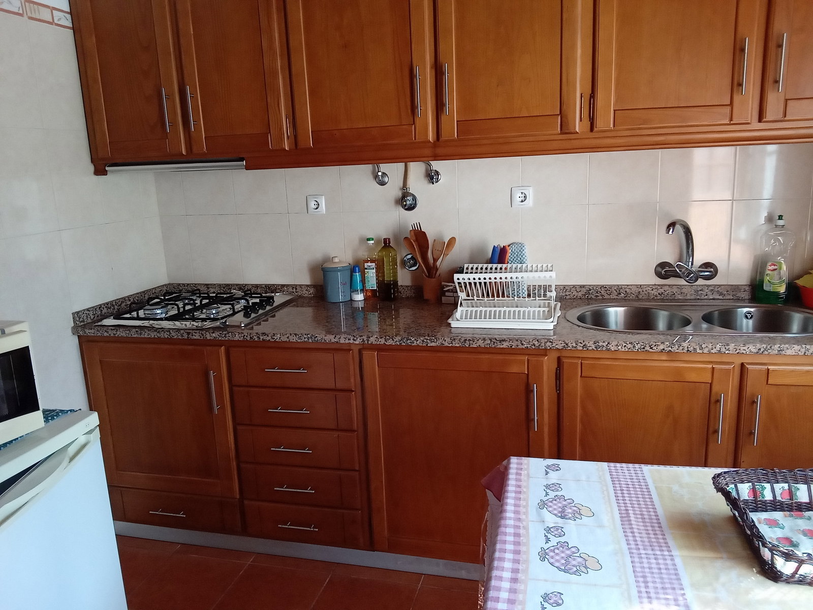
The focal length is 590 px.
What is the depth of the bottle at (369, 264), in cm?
245.9
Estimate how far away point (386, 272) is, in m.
2.40
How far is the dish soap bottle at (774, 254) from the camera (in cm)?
207.2
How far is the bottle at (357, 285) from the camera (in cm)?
247.0
